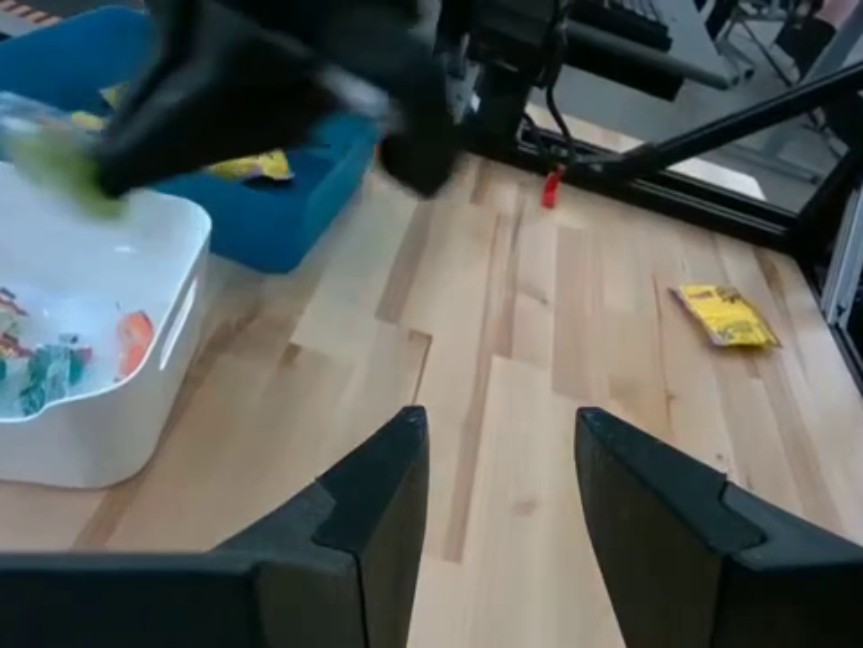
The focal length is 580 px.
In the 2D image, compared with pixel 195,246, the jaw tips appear lower.
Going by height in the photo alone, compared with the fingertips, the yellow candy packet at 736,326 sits higher.
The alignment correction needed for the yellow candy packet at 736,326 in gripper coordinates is 0.231 metres right and 0.111 metres down.
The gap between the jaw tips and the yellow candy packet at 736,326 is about 0.449 metres.
